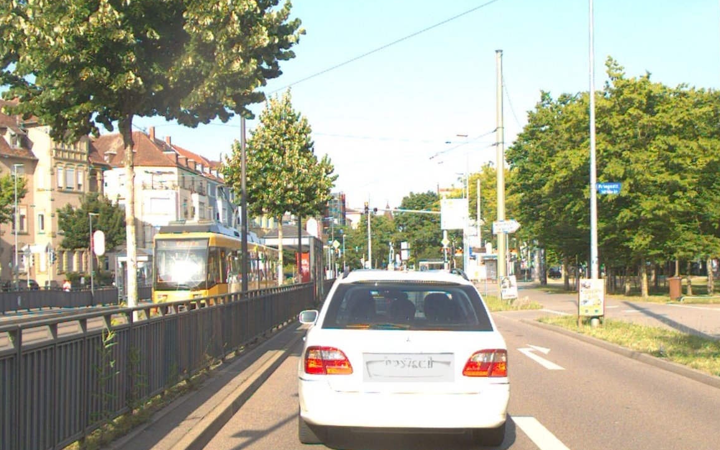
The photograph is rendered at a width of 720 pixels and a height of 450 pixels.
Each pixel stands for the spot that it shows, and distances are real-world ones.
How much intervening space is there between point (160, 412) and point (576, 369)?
308 inches

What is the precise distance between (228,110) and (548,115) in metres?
47.1

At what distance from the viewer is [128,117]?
11657 millimetres

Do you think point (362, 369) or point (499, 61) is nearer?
point (362, 369)

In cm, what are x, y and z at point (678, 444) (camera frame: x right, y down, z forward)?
(278, 182, 865)

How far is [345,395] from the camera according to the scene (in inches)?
295

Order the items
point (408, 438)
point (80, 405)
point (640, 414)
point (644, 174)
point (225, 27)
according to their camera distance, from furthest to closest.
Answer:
1. point (644, 174)
2. point (225, 27)
3. point (640, 414)
4. point (408, 438)
5. point (80, 405)

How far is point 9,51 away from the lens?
11.5 meters

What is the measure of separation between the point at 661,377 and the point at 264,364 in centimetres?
569

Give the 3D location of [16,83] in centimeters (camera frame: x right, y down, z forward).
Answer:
(-408, -160, 1206)

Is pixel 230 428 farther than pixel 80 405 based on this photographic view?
Yes

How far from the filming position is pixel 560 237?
54834mm

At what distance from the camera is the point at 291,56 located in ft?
39.3

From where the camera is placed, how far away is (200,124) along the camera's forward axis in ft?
40.8

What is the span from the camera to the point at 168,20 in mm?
11293

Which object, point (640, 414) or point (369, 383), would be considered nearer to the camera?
point (369, 383)

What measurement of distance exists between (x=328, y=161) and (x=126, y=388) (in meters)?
21.8

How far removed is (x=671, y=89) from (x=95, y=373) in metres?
40.0

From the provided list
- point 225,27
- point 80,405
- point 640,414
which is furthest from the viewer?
point 225,27

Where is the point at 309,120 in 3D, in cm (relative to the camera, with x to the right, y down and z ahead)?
(-148, -295, 2991)

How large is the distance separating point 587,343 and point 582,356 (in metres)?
3.21

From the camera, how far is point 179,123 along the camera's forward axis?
12.1 metres

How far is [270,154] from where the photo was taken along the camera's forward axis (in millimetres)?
28941
